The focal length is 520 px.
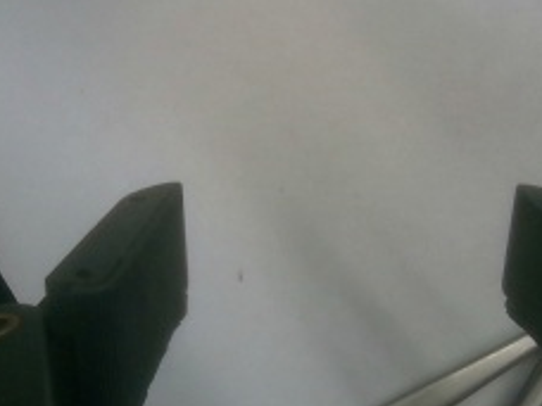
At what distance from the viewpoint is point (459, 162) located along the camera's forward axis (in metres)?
0.18

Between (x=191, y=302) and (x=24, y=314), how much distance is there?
0.10m

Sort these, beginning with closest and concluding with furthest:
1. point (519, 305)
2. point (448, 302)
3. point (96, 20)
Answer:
1. point (519, 305)
2. point (448, 302)
3. point (96, 20)

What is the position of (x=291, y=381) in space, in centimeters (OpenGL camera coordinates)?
(0.7, -5.6, -16.4)

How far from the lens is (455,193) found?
0.17 metres

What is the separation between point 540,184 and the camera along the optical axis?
174 mm

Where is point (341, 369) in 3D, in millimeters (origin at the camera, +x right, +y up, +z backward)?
(22, -52, -164)

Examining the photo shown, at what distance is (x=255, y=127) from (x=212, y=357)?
0.08 metres

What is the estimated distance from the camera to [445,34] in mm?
188

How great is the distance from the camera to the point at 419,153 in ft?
0.58

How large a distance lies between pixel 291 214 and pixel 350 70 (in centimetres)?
5.8

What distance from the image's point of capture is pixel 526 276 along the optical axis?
0.09m

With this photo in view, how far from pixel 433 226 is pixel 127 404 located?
4.92 inches

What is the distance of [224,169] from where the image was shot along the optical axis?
180 millimetres

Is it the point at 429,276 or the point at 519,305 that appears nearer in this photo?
the point at 519,305

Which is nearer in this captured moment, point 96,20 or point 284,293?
point 284,293

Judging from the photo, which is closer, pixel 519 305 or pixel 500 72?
pixel 519 305

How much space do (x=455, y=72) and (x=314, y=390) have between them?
0.398 ft

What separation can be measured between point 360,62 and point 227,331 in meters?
0.10

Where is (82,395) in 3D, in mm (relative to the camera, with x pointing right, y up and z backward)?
(-25, -26, -71)

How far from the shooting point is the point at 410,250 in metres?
0.17

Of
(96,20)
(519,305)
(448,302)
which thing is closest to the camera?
(519,305)

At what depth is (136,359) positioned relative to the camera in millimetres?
78
